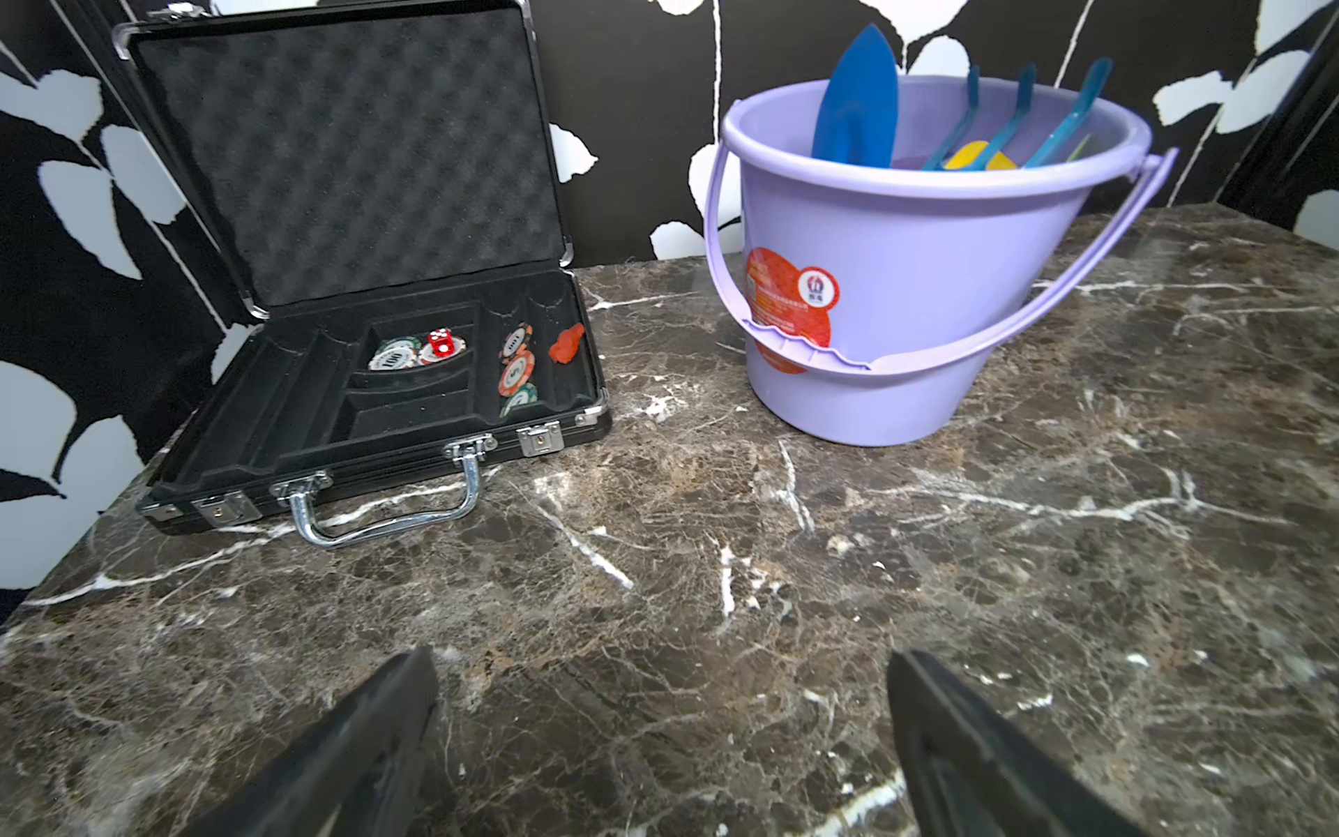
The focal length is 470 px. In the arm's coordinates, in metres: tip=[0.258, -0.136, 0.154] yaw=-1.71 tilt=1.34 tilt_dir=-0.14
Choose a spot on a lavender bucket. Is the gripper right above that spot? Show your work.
Lavender bucket: at (895, 259)
Spot straight below the gripper: (669, 835)
Gap right in the picture ≈ 0.115 m
Gap up in the picture ≈ 0.174 m
Picture right, in the arm's axes = (cos(yaw), sin(yaw)) = (cos(-1.71), sin(-1.71)) = (-0.139, -0.990)
Picture up, in the arm's axes = (-sin(yaw), cos(yaw)) = (0.990, -0.139)
Move = gap right × picture right + gap up × picture up = 0.115 × (-0.139, -0.990) + 0.174 × (0.990, -0.139) = (0.156, -0.138) m
Target = tip + move = (0.258, -0.136) + (0.156, -0.138) = (0.414, -0.274) m
Length of the move = √(0.156² + (-0.138)²) = 0.208 m
Lined up (within 0.02 m)? 0.208 ≥ 0.02, so no
